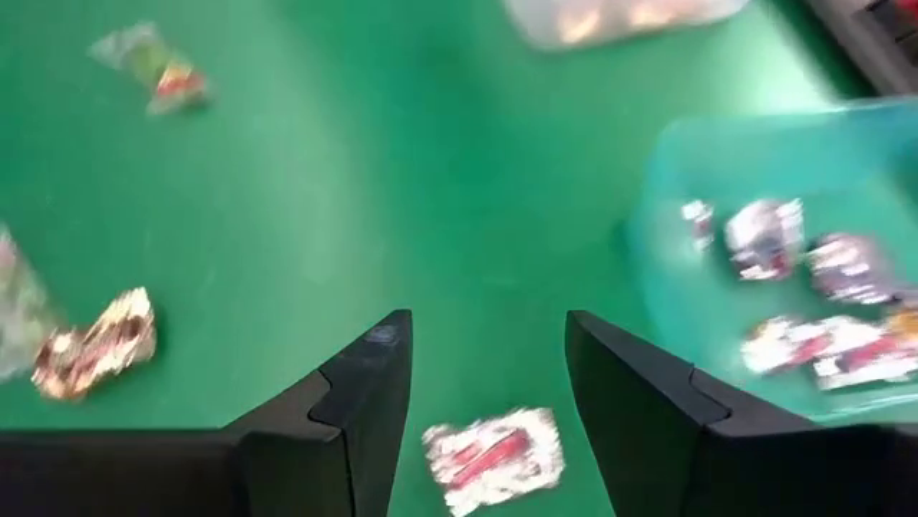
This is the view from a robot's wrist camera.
The gripper's remaining advance to be level with the gold-brown candy located at x=93, y=343 is 0.079m.
With the gripper as reference, the gold-brown candy located at x=93, y=343 sits to the left.
The Euclidean distance from the gripper fingertips to the silvery-red candy located at x=494, y=453 is 0.105m.
